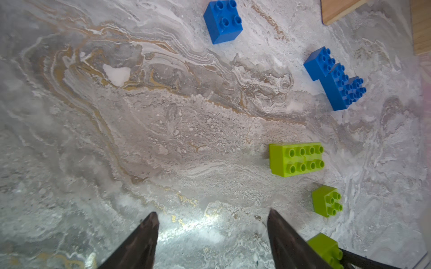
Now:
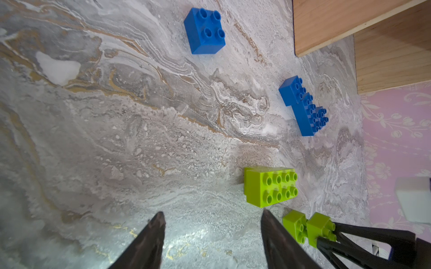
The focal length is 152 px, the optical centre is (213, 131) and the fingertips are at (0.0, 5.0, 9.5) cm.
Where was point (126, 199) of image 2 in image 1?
[172, 169]
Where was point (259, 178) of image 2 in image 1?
[281, 150]
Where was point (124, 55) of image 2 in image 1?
[159, 56]
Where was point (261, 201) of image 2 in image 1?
[284, 171]
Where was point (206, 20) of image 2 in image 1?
[223, 11]
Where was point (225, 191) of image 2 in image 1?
[252, 165]
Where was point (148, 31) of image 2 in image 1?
[175, 31]
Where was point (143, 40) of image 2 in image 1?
[172, 40]
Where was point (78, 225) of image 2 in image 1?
[142, 186]
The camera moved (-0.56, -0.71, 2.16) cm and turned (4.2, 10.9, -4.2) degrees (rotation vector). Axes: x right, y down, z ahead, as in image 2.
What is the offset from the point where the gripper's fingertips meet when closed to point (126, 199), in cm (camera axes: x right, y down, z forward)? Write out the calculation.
In image 1: (172, 169)
Lens distortion: small
Without the rotation = (172, 169) rotated by (-4.2, -10.9, 4.2) degrees = (134, 180)
Parallax in y = 180 - 199 = -19 px
Pixels from centre = 180 - 131 = 49 px
Depth = (focal length × move down - pixels from centre × move ahead) / parallax = (152 × (-0.71) - 49 × 2.16) / (-19) = (-107.92 - 105.84) / (-19) = -213.76 / (-19) = 11.3 cm
Right of the camera ≈ -6.5 cm
Down from the camera ≈ 4.7 cm
From the fingertips = (right, down, depth) - fingertips = (-6.5, 4.7, 11.3) - (0.0, 5.0, 9.5) = (-6.5, -0.3, 1.8) cm
Between the fingers? no
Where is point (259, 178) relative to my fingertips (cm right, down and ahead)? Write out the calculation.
In image 1: (281, 150)
Lens distortion: small, but non-square pixels can throw off triangulation
Depth ≈ 14.8 cm
Right of the camera ≈ 4.4 cm
Down from the camera ≈ 4.2 cm
From the fingertips = (right, down, depth) - fingertips = (4.4, 4.2, 14.8) - (0.0, 5.0, 9.5) = (4.4, -0.8, 5.3) cm
Between the fingers? no
